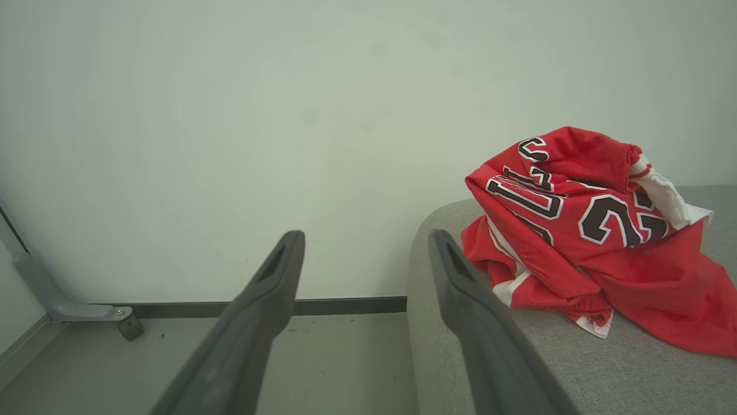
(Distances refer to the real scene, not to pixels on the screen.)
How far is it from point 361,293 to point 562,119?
52.2cm

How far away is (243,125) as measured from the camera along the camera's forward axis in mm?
536

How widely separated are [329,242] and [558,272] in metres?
0.469

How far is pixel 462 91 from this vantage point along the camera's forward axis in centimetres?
49.1

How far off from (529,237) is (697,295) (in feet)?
0.393

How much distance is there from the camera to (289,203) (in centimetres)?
60.4

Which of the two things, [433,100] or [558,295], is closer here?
[558,295]

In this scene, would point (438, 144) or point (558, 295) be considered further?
point (438, 144)

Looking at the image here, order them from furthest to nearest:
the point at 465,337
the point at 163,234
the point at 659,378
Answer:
the point at 163,234 > the point at 659,378 > the point at 465,337

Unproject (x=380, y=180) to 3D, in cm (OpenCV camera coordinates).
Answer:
(2.2, -4.8, 57.3)

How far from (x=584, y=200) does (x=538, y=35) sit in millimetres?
346

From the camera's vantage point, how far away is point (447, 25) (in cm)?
44.8

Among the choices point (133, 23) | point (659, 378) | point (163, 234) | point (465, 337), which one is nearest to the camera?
point (465, 337)

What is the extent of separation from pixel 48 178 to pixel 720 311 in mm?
979

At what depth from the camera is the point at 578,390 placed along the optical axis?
211 millimetres

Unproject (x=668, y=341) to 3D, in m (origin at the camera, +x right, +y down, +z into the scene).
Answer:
(0.226, 0.101, 0.218)

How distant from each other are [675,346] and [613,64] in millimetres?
428

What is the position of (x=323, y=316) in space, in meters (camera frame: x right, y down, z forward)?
(-0.105, 0.255, 0.726)

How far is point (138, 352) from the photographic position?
67.6cm

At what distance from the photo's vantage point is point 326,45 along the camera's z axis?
1.544 feet

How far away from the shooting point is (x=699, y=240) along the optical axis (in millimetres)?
214

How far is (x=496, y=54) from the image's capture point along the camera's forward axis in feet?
1.515

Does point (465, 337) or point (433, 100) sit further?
point (433, 100)
